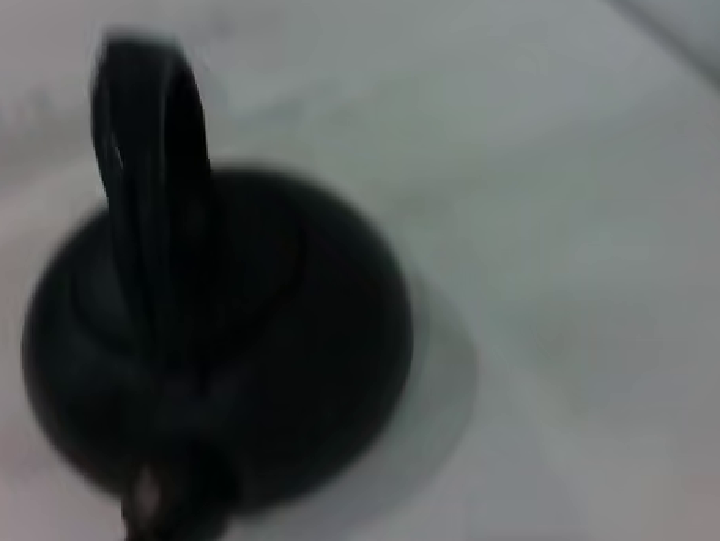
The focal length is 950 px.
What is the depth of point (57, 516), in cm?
33.7
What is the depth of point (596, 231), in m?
0.388
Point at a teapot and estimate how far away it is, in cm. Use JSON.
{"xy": [221, 343], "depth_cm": 27.9}
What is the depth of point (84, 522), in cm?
33.5
